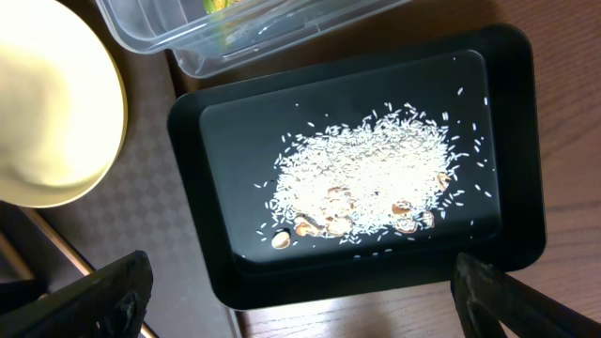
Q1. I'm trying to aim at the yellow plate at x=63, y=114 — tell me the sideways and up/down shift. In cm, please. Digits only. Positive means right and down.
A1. (-21.7, -0.1)

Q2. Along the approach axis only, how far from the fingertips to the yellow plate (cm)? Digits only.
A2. 19.9

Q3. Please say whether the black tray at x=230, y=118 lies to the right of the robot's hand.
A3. No.

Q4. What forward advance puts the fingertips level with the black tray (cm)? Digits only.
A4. 19.0

